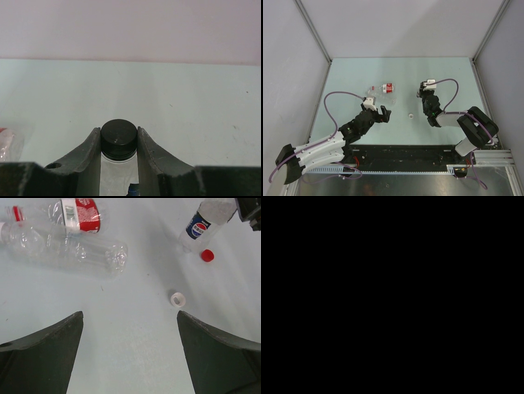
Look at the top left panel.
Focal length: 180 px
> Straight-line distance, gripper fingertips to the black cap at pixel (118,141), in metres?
0.020
